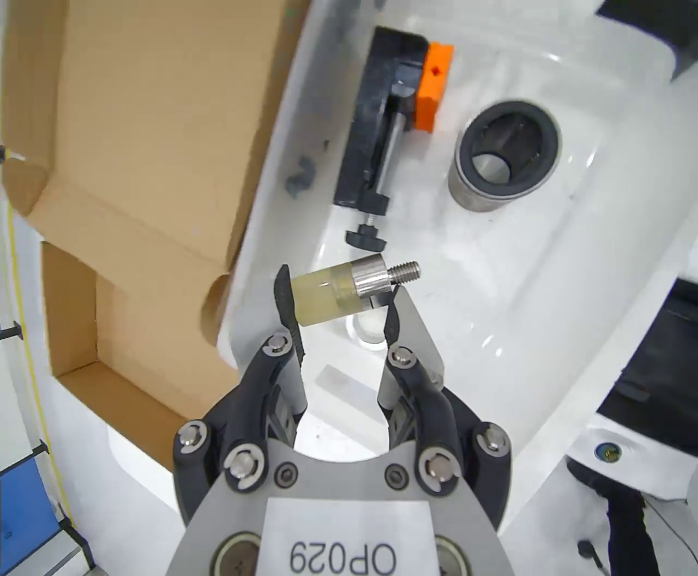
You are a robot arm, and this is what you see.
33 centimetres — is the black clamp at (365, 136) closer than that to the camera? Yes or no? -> yes
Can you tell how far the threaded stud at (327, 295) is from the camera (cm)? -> 13.1 centimetres
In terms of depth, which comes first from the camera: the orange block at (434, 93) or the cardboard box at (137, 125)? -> the orange block
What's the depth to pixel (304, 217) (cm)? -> 20.8 centimetres
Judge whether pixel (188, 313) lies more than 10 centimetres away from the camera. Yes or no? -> yes
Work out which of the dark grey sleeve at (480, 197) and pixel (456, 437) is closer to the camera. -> pixel (456, 437)
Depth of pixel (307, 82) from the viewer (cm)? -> 13.9 centimetres
